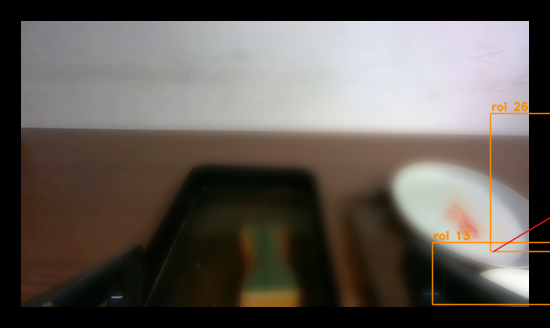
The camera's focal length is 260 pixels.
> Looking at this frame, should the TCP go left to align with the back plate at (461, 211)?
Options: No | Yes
No
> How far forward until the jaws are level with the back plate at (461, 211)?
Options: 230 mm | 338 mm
230 mm
